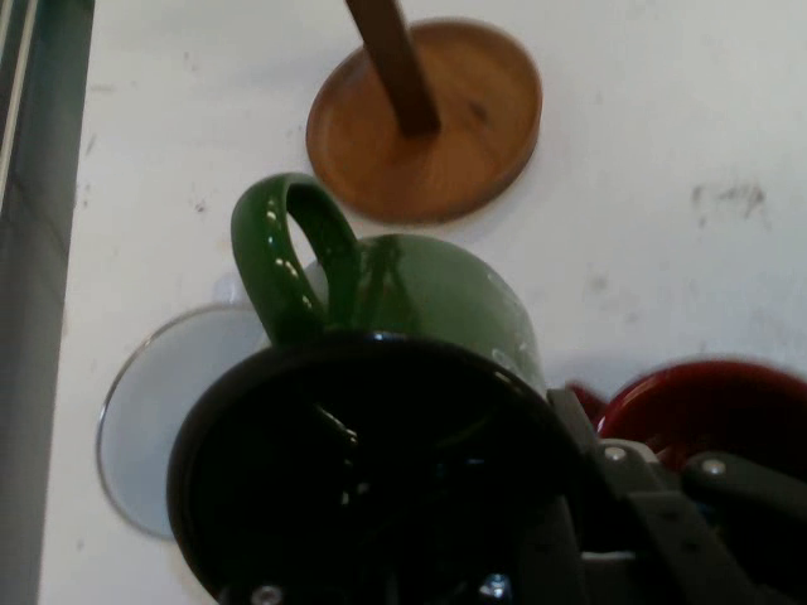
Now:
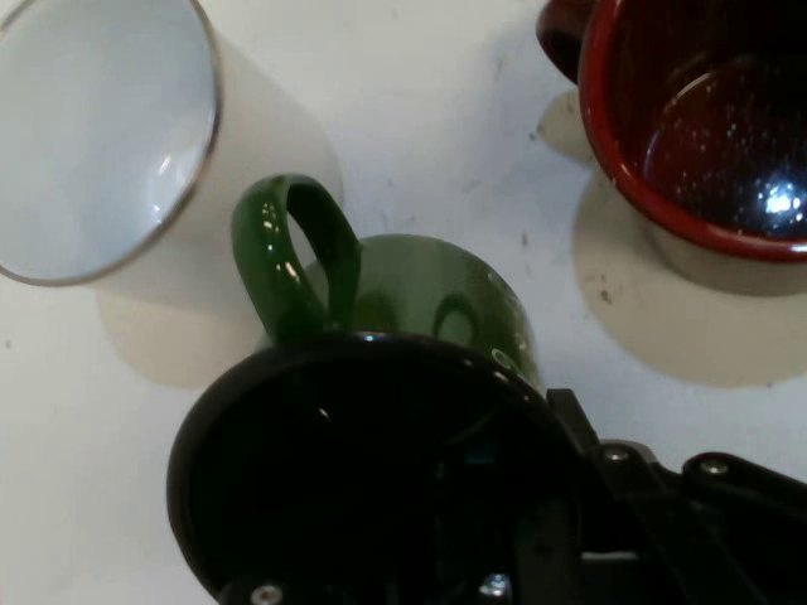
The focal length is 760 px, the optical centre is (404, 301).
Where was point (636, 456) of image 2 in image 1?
on the gripper
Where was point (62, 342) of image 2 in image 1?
[122, 559]
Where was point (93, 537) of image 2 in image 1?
out of view
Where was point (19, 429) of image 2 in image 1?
out of view
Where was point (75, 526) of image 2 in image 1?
out of view
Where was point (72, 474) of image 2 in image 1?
out of view
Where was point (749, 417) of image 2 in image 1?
out of view
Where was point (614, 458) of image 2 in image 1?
on the gripper
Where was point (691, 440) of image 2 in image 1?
out of view
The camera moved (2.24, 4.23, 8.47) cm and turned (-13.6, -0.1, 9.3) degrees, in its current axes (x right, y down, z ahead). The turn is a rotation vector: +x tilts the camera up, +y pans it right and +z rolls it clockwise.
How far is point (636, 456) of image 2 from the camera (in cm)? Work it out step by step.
In image 1: it moves with the camera, so can't triangulate
Depth ≈ 14.3 cm
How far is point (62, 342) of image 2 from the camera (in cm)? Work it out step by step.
In image 1: (122, 559)
Lens distortion: small
With the camera's turn undone = (122, 559) rotated by (13.6, 0.1, -9.3) degrees = (168, 409)
Disparity in x = 168 − 62 = 106 px
Pixels from centre = 168 − 404 = -236 px
Depth = (focal length × move right − pixels from centre × move ahead) ÷ disparity = (760 × 2.24 − (-236) × 8.47) ÷ 106 = (1702.4 − (-1998.92)) ÷ 106 = 3701.32 ÷ 106 = 34.9 cm
